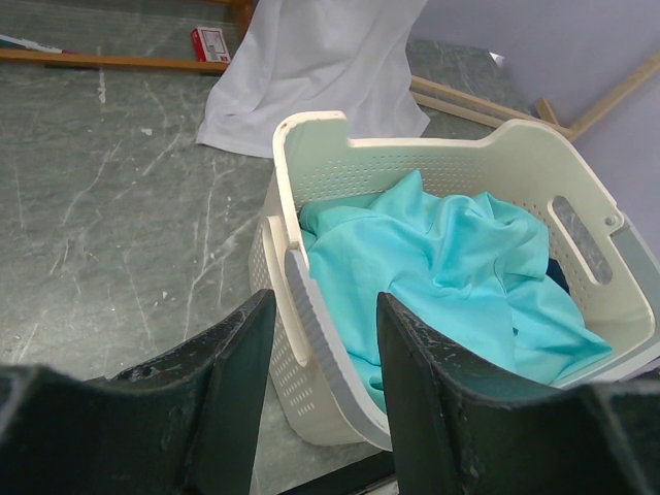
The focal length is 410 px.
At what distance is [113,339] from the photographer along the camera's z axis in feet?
1.232

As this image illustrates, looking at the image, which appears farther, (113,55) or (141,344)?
(113,55)

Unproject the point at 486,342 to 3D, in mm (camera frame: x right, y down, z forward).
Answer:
(129, 76, 329)

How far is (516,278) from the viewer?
0.417m

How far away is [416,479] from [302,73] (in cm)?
57.3

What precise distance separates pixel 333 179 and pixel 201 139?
0.675ft

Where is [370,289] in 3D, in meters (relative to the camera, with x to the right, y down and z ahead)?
(0.036, 0.034, 0.353)

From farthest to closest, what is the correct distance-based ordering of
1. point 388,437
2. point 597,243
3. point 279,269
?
point 597,243, point 279,269, point 388,437

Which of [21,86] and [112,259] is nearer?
[112,259]

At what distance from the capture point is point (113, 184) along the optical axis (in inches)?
17.77

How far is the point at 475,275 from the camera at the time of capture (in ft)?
1.288

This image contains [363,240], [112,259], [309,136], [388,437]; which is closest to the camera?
[388,437]

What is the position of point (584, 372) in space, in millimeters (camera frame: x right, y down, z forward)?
(216, 104, 338)

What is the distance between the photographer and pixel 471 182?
0.511 m

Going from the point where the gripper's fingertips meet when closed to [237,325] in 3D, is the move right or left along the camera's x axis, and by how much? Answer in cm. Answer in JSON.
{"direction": "left", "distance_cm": 2.6}

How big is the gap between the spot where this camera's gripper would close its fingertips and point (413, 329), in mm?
49

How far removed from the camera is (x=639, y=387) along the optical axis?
0.034 m

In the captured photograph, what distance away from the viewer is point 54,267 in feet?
1.271

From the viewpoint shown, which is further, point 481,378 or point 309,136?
point 309,136

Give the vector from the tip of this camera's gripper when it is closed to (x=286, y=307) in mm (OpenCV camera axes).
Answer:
(-33, 24, 152)

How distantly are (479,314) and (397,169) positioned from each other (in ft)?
0.583

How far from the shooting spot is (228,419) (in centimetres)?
8.8

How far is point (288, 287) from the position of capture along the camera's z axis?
11.20 inches

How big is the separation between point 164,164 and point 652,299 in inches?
21.64

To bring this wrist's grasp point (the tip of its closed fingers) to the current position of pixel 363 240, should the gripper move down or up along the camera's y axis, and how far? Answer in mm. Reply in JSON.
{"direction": "up", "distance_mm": 28}

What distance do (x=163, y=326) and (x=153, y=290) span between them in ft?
0.132

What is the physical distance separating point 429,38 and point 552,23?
0.266 meters
